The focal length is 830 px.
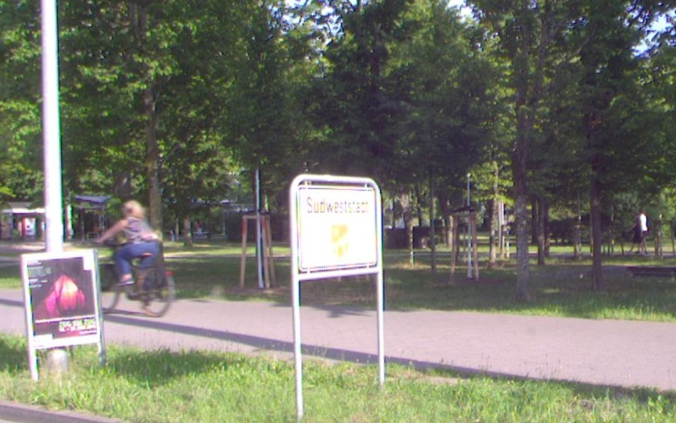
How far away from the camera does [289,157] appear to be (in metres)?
19.0

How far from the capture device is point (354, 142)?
1447 cm

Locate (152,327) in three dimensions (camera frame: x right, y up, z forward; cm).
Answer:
(-241, -149, 1158)

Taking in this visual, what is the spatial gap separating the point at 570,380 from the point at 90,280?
4.86 metres

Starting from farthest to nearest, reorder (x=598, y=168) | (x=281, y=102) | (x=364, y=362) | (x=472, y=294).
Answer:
(x=281, y=102) > (x=598, y=168) > (x=472, y=294) > (x=364, y=362)

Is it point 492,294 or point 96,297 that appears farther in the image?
point 492,294

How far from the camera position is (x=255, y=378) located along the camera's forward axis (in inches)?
299

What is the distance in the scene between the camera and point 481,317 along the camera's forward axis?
11.0 m

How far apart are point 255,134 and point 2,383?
351 inches

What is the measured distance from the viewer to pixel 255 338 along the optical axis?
33.6ft

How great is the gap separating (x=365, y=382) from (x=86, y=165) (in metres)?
15.5

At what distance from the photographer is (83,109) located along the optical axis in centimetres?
1818

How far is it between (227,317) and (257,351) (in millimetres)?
2955

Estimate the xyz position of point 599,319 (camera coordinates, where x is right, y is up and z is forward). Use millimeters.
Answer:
(3300, -1312, 10138)

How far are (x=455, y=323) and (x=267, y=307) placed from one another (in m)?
3.69

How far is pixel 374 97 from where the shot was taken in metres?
14.7

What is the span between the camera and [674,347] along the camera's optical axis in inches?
318

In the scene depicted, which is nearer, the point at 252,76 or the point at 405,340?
the point at 405,340

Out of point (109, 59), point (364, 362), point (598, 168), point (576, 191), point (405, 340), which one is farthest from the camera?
point (576, 191)

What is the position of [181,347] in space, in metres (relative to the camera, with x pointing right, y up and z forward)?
(-1.70, -1.46, 9.65)

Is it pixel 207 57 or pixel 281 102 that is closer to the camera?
pixel 281 102

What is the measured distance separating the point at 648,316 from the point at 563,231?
3715 cm

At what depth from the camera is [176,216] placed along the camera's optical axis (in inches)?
883
